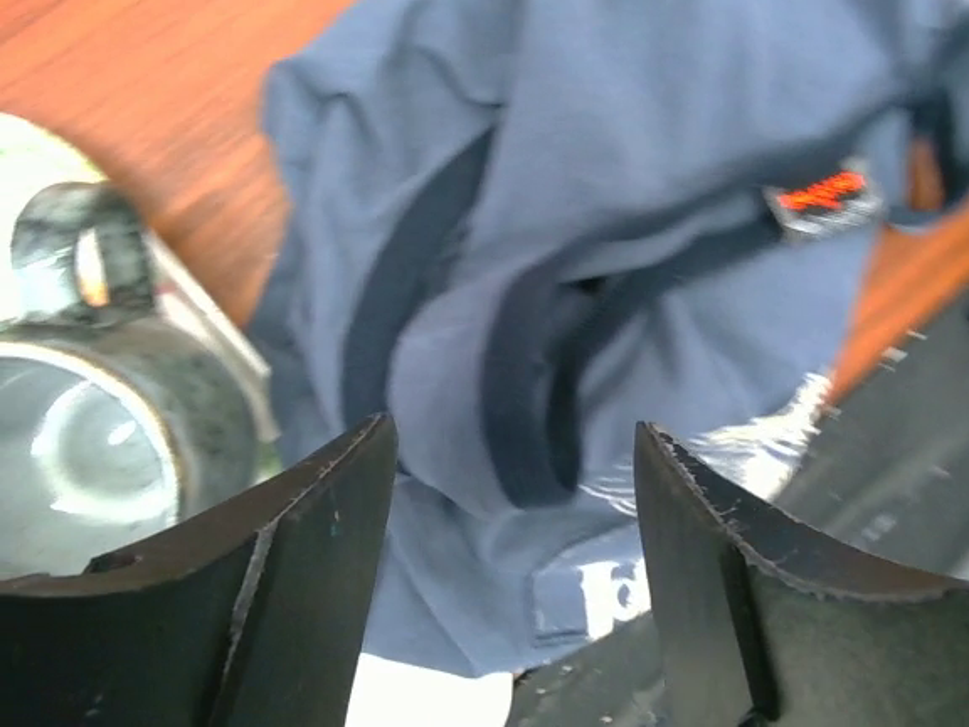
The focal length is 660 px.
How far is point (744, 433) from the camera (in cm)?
24.4
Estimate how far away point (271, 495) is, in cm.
9.8
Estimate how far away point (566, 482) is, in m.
0.187
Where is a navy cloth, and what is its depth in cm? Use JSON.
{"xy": [535, 260], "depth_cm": 18.3}
